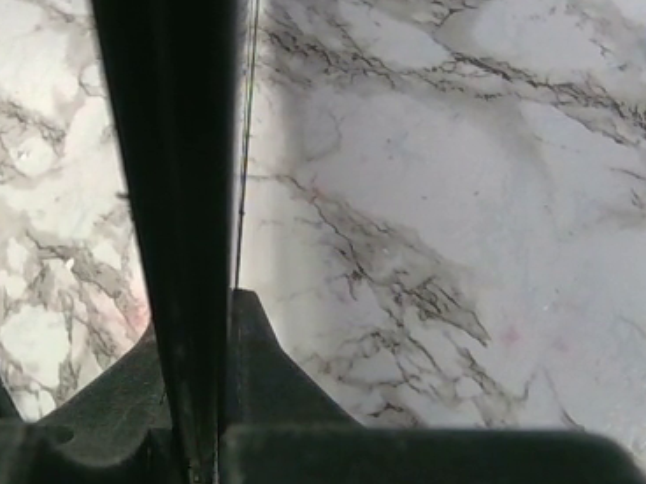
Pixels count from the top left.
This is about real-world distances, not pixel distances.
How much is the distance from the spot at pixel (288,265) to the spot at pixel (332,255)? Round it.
2 cm
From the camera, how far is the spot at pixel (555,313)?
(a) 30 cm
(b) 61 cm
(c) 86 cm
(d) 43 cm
(a)
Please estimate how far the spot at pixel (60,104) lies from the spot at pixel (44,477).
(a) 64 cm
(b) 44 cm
(b)
